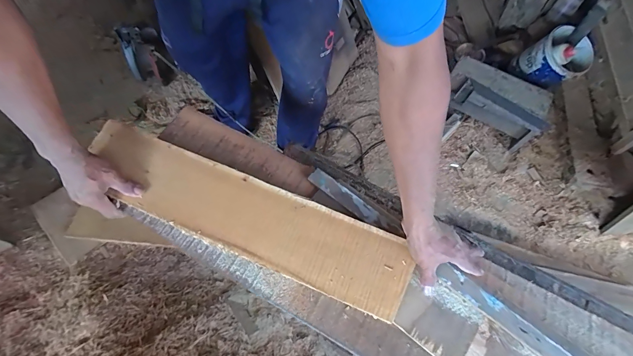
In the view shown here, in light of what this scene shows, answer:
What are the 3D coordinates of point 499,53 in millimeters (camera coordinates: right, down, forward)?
(838, -567, 1392)

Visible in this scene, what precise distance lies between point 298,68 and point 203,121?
0.230 meters

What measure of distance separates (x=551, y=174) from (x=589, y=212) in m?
0.169

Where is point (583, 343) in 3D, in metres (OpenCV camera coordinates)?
(0.412, 0.255, 0.468)

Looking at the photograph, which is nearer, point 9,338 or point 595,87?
point 9,338

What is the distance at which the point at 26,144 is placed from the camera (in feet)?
4.008

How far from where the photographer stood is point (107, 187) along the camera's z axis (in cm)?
52.8

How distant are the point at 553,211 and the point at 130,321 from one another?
4.508ft

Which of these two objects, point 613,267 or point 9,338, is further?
point 613,267

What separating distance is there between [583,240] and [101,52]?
7.003 ft

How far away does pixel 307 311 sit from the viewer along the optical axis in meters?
0.492

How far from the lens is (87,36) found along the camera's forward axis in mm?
1508

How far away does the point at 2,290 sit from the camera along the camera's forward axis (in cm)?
88.0

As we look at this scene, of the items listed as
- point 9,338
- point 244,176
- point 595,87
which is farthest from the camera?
point 595,87

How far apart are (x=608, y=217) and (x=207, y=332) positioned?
131.6cm

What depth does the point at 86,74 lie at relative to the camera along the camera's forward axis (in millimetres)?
1386

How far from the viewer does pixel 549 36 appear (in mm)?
1137

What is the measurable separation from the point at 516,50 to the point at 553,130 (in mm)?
414

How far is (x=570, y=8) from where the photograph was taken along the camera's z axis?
1330 millimetres

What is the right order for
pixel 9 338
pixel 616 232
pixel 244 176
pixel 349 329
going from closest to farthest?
pixel 349 329
pixel 244 176
pixel 9 338
pixel 616 232

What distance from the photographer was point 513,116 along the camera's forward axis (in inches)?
42.34

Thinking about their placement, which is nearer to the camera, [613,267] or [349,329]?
[349,329]

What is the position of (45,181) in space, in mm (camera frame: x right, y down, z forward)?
(-982, 13, 1143)
